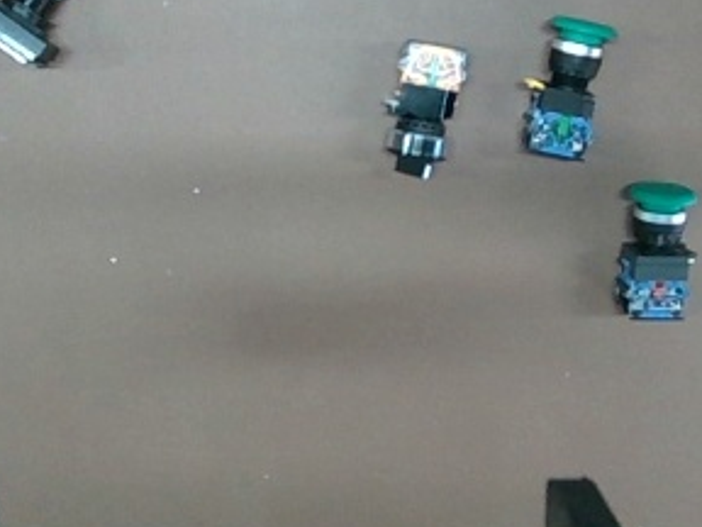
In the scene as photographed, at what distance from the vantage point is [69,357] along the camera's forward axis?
1.954 feet

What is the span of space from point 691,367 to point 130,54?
0.395 meters

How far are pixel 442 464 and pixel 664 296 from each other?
176mm

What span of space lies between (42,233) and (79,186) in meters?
0.038

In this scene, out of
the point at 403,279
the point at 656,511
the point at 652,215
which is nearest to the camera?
the point at 652,215

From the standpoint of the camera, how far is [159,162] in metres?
0.562

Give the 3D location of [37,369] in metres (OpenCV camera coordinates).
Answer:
(-0.198, 0.066, 0.598)

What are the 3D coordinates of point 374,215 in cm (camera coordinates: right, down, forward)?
(1.4, -3.0, 57.3)

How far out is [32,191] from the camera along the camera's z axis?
566mm

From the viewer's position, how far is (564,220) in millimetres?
576

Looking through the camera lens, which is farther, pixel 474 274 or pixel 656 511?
pixel 656 511

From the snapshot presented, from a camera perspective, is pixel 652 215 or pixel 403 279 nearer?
pixel 652 215

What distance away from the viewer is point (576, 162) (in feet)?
1.857

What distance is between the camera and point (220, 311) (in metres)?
0.589

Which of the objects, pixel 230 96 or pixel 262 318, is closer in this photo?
pixel 230 96

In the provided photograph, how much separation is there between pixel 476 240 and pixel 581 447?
6.04 inches

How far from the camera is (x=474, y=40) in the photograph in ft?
1.789

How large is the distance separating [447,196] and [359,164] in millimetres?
56

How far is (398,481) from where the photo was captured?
622mm

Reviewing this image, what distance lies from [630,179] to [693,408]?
156 millimetres

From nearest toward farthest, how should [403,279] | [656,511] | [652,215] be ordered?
[652,215] → [403,279] → [656,511]

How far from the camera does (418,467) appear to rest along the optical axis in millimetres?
619

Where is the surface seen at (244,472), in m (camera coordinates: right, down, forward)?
(-0.069, 0.132, 0.619)
